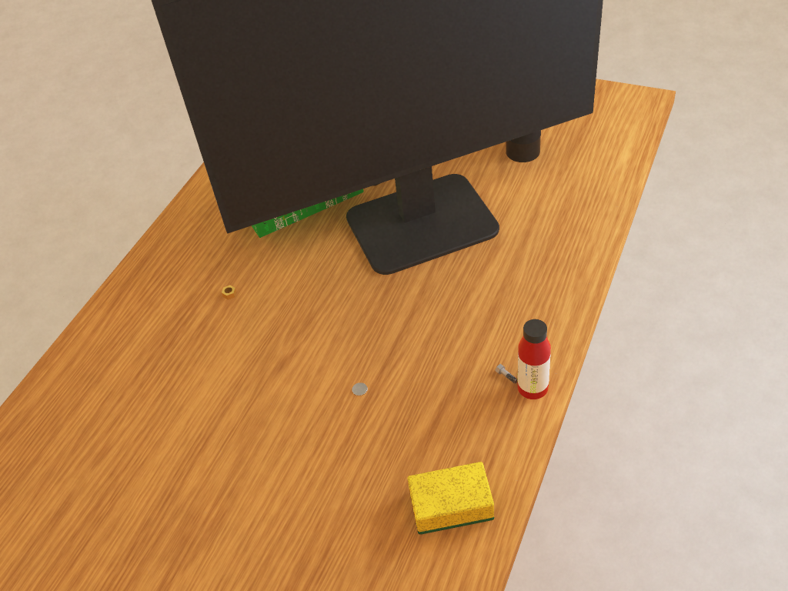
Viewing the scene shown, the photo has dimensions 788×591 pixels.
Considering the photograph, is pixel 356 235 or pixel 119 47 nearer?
pixel 356 235

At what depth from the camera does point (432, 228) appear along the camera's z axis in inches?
56.55

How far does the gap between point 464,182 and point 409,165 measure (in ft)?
0.579

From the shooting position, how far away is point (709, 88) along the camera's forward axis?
2.723 meters

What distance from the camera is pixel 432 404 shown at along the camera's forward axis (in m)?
1.217

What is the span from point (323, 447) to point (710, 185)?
1661 mm

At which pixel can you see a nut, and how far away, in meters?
[227, 290], 1.393 meters

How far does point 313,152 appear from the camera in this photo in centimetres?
127.1

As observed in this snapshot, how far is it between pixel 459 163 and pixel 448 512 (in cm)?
69.7

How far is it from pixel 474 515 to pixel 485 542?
0.113ft

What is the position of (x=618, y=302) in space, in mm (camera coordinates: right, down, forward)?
(556, 16, 2188)

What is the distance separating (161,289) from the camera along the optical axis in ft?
4.640

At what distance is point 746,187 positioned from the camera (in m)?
2.417

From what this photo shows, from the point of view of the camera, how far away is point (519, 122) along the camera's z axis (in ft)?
4.527

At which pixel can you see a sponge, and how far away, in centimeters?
(451, 498), 107.5 centimeters

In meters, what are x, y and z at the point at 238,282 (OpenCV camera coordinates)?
(-0.247, -0.020, 1.408)

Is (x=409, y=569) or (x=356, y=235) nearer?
(x=409, y=569)

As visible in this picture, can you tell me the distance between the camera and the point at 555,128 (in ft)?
5.231

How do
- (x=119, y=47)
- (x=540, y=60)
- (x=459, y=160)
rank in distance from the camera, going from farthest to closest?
(x=119, y=47) > (x=459, y=160) > (x=540, y=60)
